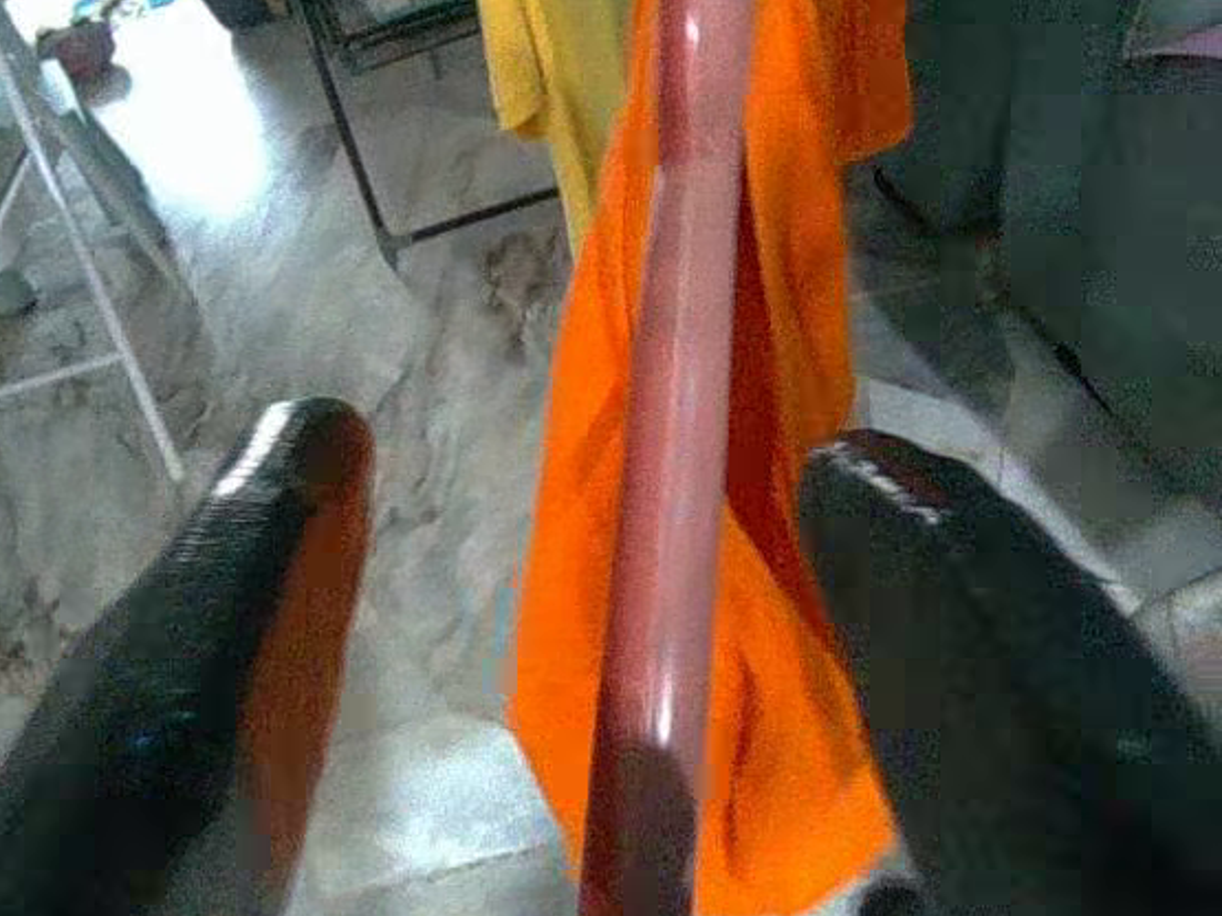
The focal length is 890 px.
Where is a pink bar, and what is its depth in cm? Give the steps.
Location: (683, 324)
Edges: (629, 408), (728, 416)
Size in pixels = √((728 − 629)² + (416 − 408)²) = 99 px
Physical size ≈ 1.1 cm
Depth = focal length × physical size / size in pixels = 890 × 1.1 / 99 = 9.9 cm
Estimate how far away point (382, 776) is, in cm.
89.9
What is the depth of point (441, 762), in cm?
89.9
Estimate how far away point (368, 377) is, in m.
1.309
